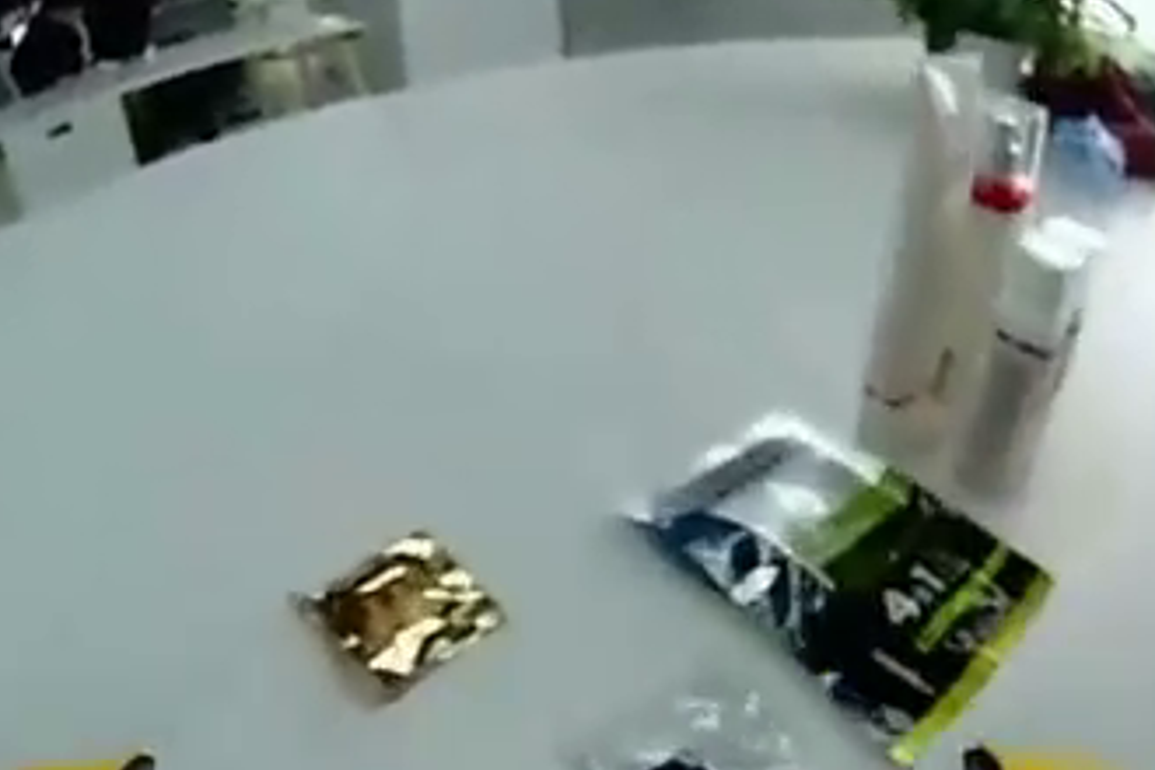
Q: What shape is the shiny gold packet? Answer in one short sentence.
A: It is roughly square.
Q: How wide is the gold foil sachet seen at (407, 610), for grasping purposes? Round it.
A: It measures about 6 cm.
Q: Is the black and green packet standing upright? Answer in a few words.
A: No, it's lying down.
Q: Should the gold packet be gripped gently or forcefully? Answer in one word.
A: Gently
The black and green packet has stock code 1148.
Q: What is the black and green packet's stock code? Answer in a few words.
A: Stock code 1148
